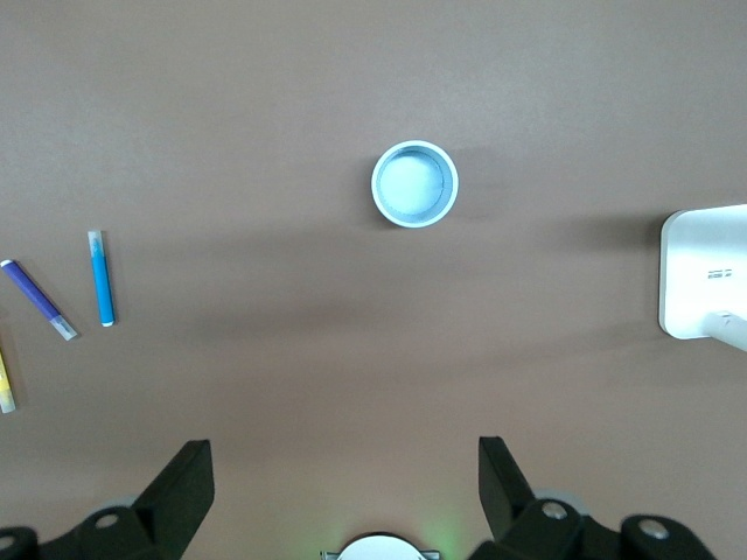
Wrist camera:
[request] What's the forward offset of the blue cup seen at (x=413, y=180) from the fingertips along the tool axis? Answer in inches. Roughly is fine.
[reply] 16 in
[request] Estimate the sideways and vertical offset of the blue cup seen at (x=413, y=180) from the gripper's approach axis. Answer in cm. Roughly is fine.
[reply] 6 cm to the right, 14 cm up
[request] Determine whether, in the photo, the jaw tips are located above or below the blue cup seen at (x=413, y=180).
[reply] below
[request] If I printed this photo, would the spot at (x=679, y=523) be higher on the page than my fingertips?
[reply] no
